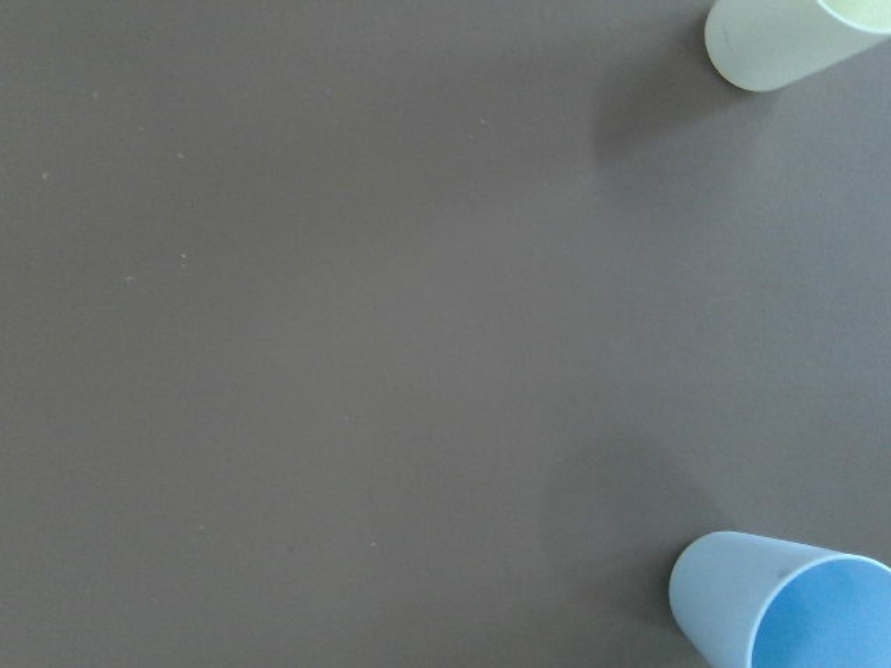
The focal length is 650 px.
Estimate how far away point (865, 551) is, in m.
0.330
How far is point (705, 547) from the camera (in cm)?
30.3
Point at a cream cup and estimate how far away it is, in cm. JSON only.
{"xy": [780, 43], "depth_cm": 29.2}
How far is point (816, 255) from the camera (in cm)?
33.7
